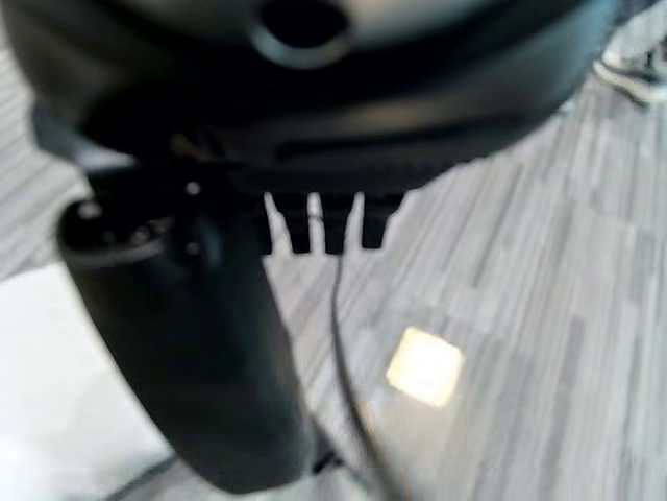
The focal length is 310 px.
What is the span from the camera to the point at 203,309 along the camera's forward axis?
2.80 inches

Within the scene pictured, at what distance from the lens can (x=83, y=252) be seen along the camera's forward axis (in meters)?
0.061

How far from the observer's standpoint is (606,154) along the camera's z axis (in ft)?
3.070

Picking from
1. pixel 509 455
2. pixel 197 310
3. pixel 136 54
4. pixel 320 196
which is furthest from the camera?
pixel 509 455

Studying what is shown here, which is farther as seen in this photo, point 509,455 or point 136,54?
point 509,455

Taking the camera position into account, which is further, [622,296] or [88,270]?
[622,296]

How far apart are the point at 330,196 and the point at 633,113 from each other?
1417mm

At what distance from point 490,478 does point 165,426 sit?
0.683m

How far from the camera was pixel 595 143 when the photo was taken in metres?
0.950

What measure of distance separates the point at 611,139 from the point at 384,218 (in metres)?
1.238

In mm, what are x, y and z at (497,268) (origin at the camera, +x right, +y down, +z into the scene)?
(394, 20, 758)

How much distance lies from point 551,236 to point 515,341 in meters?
0.313

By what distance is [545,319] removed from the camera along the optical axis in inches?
28.13

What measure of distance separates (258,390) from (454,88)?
0.277ft

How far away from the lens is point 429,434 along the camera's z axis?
591 mm

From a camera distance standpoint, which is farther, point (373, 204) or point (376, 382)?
point (376, 382)

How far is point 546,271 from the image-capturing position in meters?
0.767

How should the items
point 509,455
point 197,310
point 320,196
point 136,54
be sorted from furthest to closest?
point 509,455 → point 320,196 → point 197,310 → point 136,54

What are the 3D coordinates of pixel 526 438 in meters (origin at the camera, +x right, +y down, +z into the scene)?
(0.370, 0.342, 0.606)

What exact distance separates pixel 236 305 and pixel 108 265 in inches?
1.06

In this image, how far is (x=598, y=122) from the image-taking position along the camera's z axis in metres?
0.988

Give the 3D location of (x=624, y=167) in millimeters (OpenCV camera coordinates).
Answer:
(852, -270, 922)

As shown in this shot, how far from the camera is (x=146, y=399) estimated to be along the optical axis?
8.1 centimetres
